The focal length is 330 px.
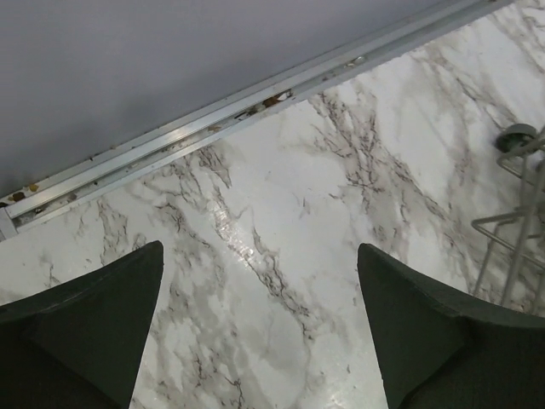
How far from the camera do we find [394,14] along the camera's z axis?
0.357 metres

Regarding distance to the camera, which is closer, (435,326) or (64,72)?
(435,326)

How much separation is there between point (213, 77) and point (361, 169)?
15.2 cm

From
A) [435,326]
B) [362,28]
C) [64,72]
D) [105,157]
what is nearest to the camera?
[435,326]

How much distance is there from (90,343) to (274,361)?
0.196 metres

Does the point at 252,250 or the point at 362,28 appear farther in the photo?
the point at 362,28

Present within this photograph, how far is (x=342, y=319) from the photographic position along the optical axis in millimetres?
277

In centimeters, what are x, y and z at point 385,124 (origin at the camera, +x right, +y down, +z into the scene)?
(10.5, -8.0, 31.7)

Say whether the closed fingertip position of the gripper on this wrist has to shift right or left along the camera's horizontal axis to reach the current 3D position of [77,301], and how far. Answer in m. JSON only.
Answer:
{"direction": "left", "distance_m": 0.044}

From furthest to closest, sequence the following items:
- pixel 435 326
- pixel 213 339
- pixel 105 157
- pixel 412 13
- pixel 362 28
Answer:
pixel 412 13 > pixel 362 28 > pixel 105 157 > pixel 213 339 > pixel 435 326

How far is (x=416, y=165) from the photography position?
1.034 feet

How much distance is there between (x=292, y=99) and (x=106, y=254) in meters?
0.206

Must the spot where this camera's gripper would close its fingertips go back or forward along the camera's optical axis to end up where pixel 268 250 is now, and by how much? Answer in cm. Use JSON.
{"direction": "forward", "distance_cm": 12.6}

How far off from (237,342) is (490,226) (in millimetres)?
260

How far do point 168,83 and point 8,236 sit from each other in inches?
6.44

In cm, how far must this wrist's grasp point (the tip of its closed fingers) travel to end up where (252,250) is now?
12.5

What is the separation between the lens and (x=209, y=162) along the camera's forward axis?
27.9 centimetres

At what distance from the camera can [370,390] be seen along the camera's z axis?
0.889 feet

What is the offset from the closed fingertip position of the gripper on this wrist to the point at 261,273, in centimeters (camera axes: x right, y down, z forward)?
(-0.5, 3.4, 12.2)

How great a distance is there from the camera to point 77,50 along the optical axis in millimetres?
181

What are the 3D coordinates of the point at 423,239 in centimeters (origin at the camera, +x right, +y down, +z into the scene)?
(13.6, 2.8, 30.4)

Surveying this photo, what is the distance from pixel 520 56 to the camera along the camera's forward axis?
36.3cm

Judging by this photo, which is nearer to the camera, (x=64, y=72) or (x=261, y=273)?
(x=64, y=72)

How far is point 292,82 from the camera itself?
32.6 cm

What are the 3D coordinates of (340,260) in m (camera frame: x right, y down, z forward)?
(0.055, 0.044, 0.285)

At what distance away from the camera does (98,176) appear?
27.3 centimetres
